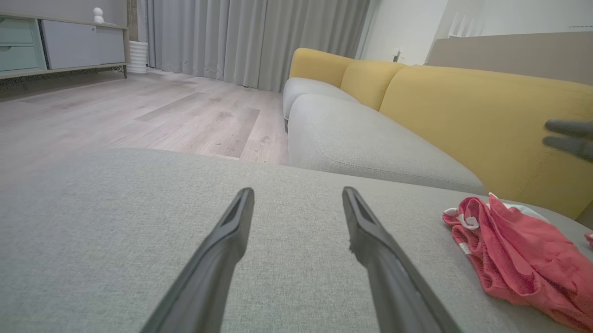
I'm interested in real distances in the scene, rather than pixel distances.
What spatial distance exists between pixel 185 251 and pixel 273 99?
9.496ft

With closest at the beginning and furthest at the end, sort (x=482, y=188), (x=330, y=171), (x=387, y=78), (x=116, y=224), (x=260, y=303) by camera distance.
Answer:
(x=260, y=303), (x=116, y=224), (x=330, y=171), (x=482, y=188), (x=387, y=78)

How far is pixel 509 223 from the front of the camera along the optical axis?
22.6 centimetres

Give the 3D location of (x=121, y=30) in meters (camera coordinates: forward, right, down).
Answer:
(2.090, -1.677, -1.406)

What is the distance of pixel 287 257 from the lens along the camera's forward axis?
215 millimetres

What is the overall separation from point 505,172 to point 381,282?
2.838 feet

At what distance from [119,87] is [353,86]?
2158mm

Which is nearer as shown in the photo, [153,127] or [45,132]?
[45,132]

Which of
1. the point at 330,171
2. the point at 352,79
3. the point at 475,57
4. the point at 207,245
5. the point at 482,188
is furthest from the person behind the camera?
the point at 352,79

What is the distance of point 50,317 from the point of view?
0.137 metres

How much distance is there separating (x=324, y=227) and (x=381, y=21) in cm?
312.9

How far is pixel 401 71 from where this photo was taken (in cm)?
144.2

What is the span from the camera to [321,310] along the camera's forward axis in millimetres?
176

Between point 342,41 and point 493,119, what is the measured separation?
3058 millimetres

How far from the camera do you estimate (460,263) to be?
250 millimetres

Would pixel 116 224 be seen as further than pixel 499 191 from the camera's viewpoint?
No

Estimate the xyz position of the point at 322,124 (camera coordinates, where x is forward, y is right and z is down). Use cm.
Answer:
(83.8, 9.7, -19.1)

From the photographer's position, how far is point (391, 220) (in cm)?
29.9

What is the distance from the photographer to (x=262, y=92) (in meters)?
3.154

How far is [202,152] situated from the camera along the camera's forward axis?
3.943ft

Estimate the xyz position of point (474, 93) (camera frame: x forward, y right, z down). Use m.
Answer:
(0.840, 0.677, -0.315)

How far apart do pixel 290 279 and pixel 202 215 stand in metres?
0.119

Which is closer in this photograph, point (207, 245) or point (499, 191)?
point (207, 245)
